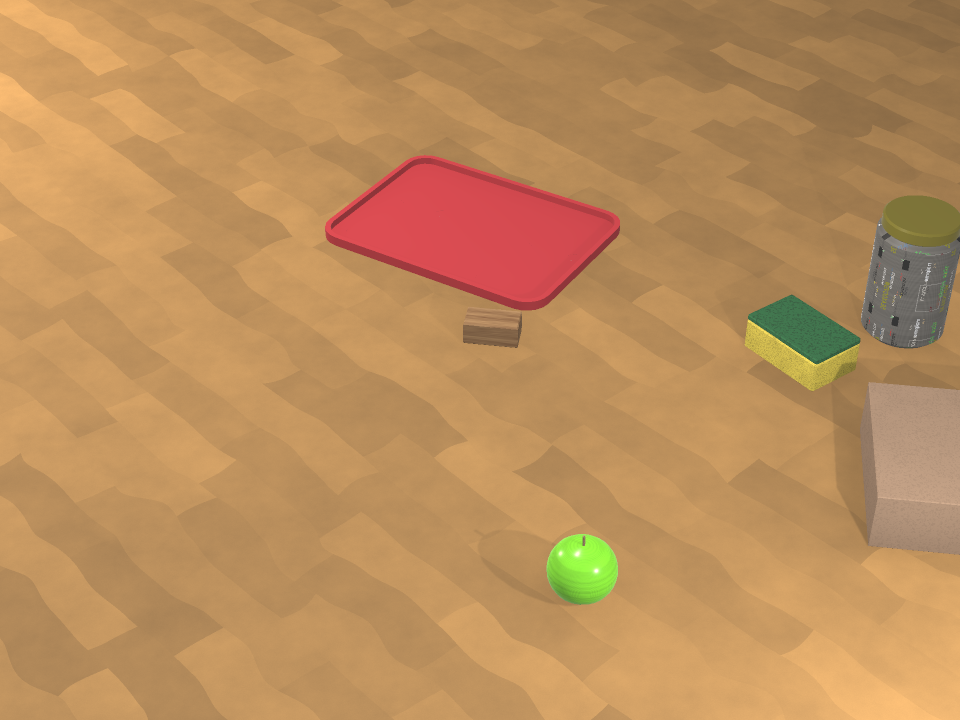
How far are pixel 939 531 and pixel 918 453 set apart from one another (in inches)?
3.00

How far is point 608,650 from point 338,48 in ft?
3.806

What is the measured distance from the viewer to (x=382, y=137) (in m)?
2.095

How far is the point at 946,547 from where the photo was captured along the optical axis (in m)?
1.489

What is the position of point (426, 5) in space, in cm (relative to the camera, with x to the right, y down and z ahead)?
(-7.7, -51.1, 240.7)

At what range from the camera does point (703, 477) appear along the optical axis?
1.576 metres

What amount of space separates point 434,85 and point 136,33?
1.459 ft

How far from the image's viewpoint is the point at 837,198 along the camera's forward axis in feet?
6.511

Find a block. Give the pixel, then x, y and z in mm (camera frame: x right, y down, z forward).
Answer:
(492, 327), at (13, -34, 1727)

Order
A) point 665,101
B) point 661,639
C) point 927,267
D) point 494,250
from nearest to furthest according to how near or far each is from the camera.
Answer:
point 661,639 < point 927,267 < point 494,250 < point 665,101

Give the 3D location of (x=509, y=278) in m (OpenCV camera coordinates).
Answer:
(0.032, -0.090, 1.838)

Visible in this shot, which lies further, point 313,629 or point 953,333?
point 953,333

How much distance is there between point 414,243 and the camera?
189.3 cm

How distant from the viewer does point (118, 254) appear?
1.876 metres

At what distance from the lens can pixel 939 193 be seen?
199.5 centimetres

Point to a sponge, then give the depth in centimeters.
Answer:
(802,342), 168.1 centimeters

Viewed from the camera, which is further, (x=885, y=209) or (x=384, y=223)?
(x=384, y=223)

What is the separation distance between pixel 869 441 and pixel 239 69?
107.7cm

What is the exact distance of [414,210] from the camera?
195.0cm
